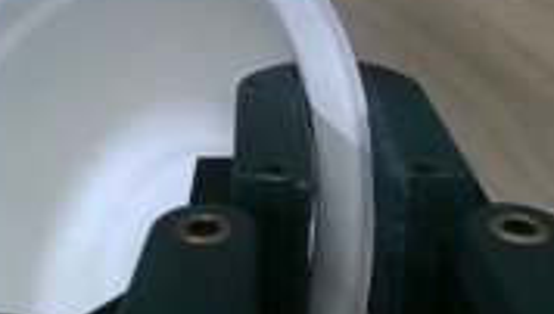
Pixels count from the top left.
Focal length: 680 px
[request] From where this photo was taken, how far away is pixel 446,73 (centimetres)?
[reply] Looks like 17.0 centimetres.
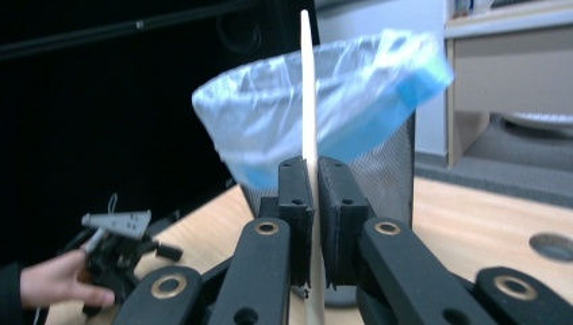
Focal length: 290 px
[request] From where this photo was taken, how far away is pixel 470,184 (centimetres)?
[reply] Looks like 142.0 centimetres.
